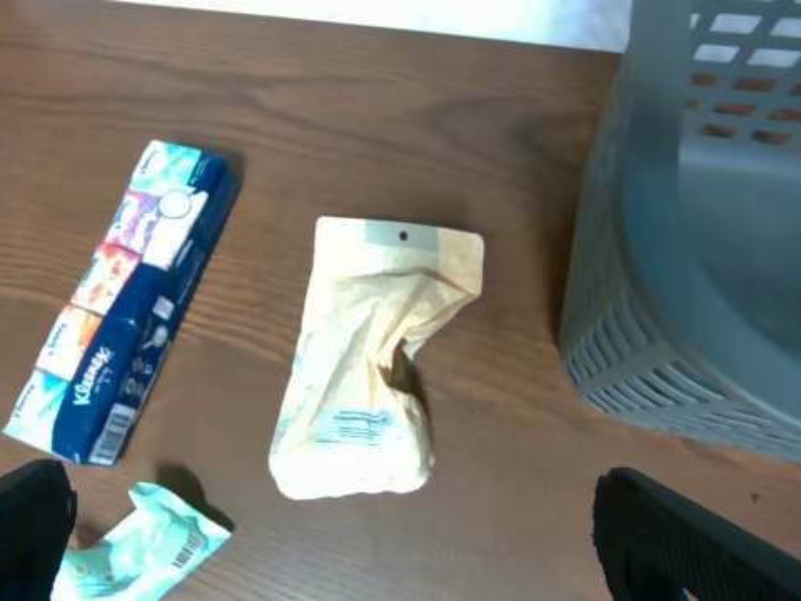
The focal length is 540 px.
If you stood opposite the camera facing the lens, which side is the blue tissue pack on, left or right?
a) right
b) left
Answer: a) right
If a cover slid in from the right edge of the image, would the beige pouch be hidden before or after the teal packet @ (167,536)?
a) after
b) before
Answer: b) before
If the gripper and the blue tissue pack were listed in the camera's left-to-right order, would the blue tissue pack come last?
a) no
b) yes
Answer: a) no
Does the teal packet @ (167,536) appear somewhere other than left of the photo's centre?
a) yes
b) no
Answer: b) no
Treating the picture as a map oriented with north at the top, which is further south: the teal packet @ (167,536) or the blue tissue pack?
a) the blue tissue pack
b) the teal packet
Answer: b) the teal packet
